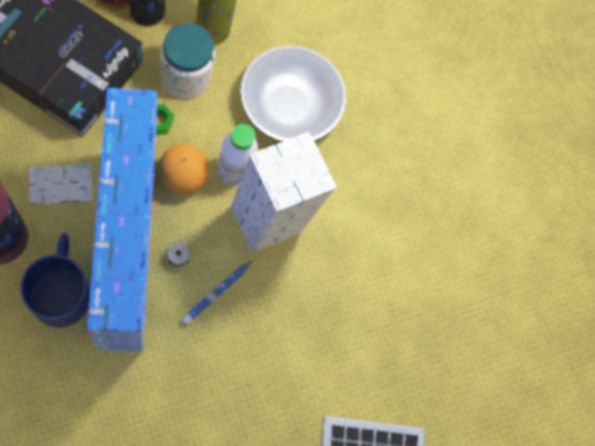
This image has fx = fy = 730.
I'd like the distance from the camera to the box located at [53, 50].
96.8 centimeters
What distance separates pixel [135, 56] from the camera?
100.7 centimeters
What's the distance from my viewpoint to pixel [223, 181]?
102.8 centimeters
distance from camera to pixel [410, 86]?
112.8 centimeters
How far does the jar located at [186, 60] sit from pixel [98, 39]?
13.5 centimeters
